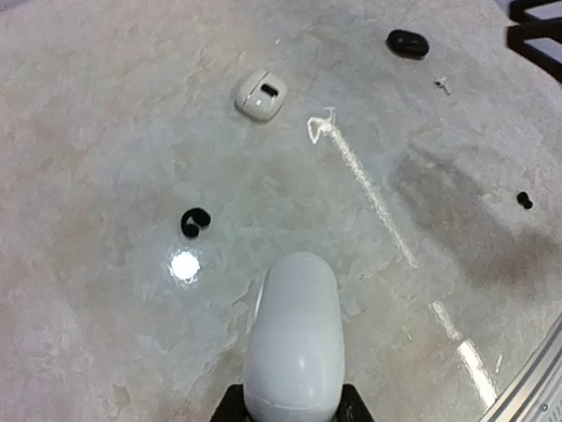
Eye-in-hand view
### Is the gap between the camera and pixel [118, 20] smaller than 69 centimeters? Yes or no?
Yes

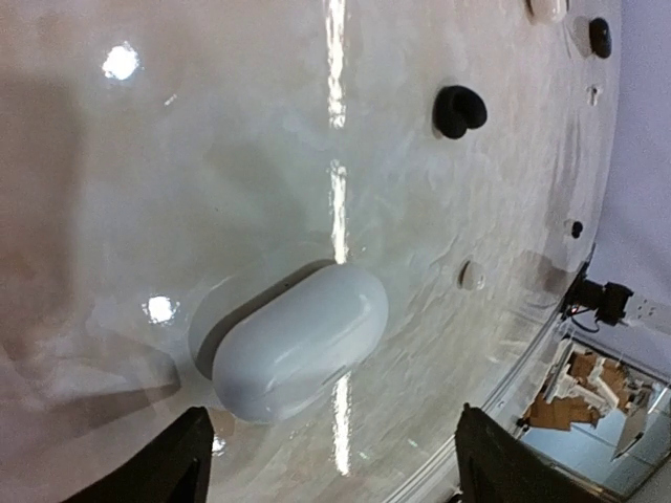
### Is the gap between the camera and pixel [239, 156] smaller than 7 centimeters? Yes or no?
No

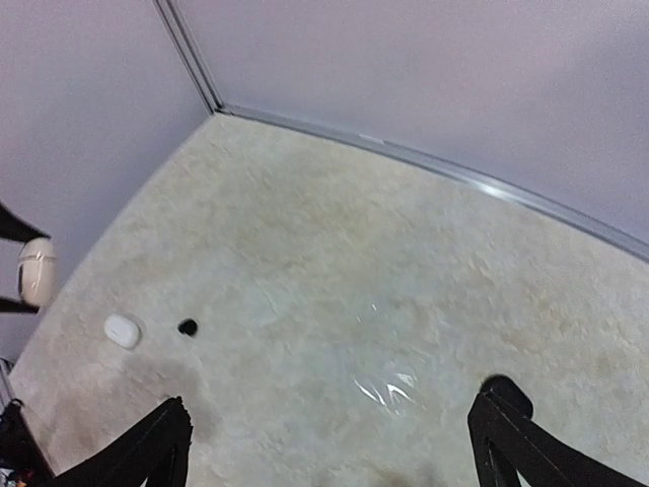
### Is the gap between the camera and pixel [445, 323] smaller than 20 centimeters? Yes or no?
No

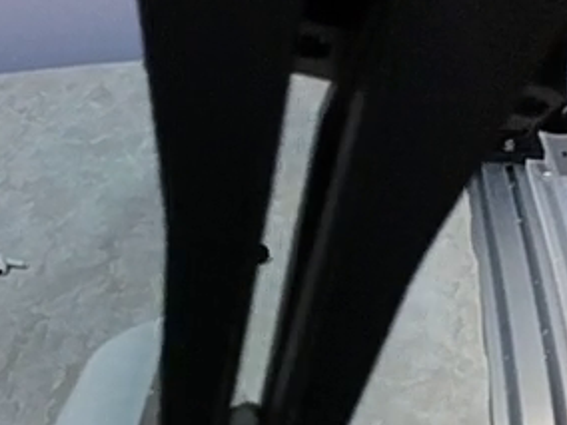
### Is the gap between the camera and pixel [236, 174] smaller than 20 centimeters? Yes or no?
Yes

